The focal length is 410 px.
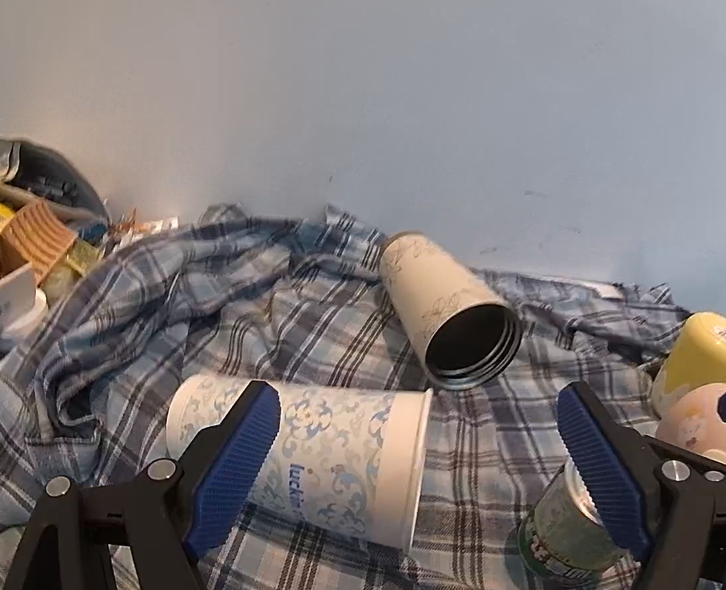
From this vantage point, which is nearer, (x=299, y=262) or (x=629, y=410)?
(x=629, y=410)

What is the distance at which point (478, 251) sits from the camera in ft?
1.664

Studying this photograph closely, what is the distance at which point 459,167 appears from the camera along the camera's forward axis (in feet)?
1.489

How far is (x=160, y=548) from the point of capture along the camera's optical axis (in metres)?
0.056

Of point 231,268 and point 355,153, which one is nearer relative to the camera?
point 231,268

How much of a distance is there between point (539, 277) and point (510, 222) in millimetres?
91

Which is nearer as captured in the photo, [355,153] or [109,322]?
[109,322]

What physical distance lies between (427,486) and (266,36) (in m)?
0.453

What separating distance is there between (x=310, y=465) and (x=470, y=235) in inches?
15.57

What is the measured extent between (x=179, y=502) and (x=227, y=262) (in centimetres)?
34.0

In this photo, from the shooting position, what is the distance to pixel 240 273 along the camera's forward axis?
0.390m

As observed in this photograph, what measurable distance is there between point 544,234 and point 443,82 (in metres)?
0.235

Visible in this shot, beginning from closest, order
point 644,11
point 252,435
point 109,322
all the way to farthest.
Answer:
point 252,435
point 109,322
point 644,11

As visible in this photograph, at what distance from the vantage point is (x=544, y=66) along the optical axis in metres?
0.381

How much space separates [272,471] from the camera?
0.560ft

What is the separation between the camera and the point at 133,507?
0.065 m

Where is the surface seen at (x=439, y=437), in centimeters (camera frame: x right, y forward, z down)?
(5.1, 27.0, 10.0)

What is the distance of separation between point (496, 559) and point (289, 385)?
15.3cm

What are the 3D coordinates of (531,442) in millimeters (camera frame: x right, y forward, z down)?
(121, 269, 111)

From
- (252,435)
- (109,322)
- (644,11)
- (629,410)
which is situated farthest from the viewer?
(644,11)

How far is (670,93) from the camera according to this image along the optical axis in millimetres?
374

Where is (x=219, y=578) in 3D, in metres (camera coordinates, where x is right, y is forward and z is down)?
(-0.080, 0.166, 0.146)

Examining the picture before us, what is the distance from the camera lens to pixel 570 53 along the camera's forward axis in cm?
36.9
